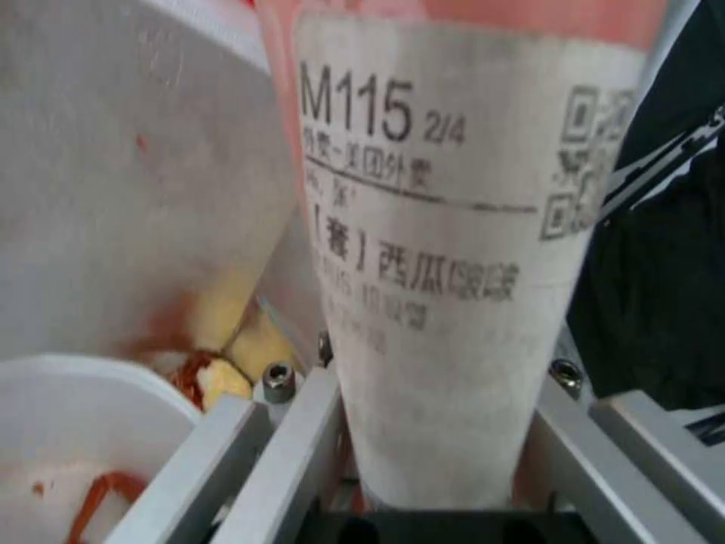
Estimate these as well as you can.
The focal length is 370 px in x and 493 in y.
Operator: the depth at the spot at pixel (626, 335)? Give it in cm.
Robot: 58.9 centimetres
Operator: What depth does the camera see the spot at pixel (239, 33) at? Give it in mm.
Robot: 176 millimetres
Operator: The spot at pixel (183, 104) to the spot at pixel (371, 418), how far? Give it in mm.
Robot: 181 millimetres
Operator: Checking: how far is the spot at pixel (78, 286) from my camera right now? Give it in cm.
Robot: 23.2 centimetres
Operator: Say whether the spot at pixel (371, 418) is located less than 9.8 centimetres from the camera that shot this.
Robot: yes
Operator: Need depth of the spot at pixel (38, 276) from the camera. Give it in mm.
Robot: 212 millimetres
